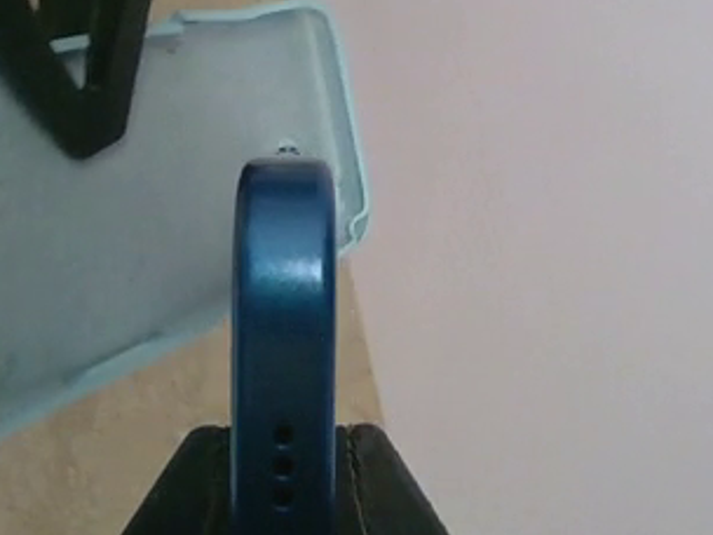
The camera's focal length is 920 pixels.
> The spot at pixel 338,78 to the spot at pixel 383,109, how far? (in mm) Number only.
342
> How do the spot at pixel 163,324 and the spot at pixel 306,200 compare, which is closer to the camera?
spot at pixel 306,200
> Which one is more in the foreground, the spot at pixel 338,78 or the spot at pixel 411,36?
spot at pixel 338,78
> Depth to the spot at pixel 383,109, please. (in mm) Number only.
603
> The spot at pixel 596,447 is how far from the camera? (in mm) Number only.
577
